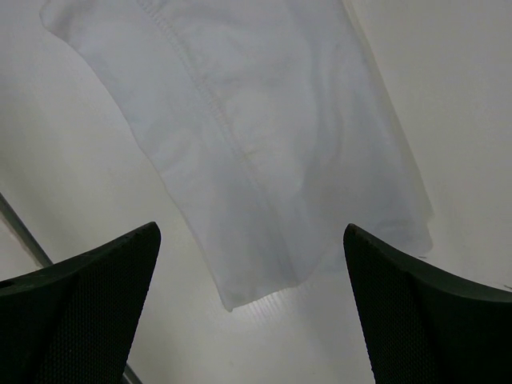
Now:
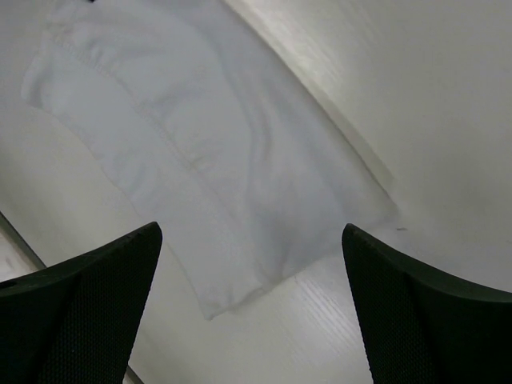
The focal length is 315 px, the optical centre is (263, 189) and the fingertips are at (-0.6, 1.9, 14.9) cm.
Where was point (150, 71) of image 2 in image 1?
[225, 44]
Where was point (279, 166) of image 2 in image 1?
[337, 173]
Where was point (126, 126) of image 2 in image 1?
[176, 94]
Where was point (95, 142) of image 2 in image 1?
[130, 101]
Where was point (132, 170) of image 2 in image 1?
[171, 145]
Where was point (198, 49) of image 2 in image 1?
[291, 37]
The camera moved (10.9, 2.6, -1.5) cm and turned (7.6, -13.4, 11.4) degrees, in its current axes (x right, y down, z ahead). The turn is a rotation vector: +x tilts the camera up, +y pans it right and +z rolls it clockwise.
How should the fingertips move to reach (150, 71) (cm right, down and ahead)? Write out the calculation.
Same point in image 1: (225, 44)
Lens distortion: small
Corrected for the turn = (225, 44) rotated by (-7.6, 13.4, -11.4) degrees = (276, 96)
Shift in x = 276 - 150 = 126 px
Pixels from centre = 276 - 263 = 13 px
Depth = (focal length * move right - pixels from centre * move ahead) / shift = (315 * 10.9 - 13 * (-1.5)) / 126 = (3433.5 - (-19.5)) / 126 = 3453 / 126 = 27.4 cm
Right of the camera ~ -9.9 cm
Down from the camera ~ -10.4 cm
Offset = (right, down, depth) - fingertips = (-9.9, -10.4, 27.4) - (-0.6, 1.9, 14.9) = (-9.3, -12.3, 12.5) cm
Between the fingers? no
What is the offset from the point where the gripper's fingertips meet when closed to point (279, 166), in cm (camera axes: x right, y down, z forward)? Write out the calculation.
Same point in image 1: (337, 173)
Lens distortion: small
Corrected for the turn = (337, 173) rotated by (-7.6, 13.4, -11.4) degrees = (419, 192)
Shift in x = 419 - 279 = 140 px
Pixels from centre = 419 - 263 = 156 px
Depth = (focal length * move right - pixels from centre * move ahead) / shift = (315 * 10.9 - 156 * (-1.5)) / 140 = (3433.5 - (-234)) / 140 = 3667.5 / 140 = 26.2 cm
Right of the camera = (x - centre x) * depth / focal length = (279 - 263) * 26.2 / 315 = 1.3 cm
Down from the camera = (y - centre y) * depth / focal length = (166 - 189) * 26.2 / 315 = -1.9 cm
Offset = (right, down, depth) - fingertips = (1.3, -1.9, 26.2) - (-0.6, 1.9, 14.9) = (1.9, -3.8, 11.3) cm
Between the fingers? no
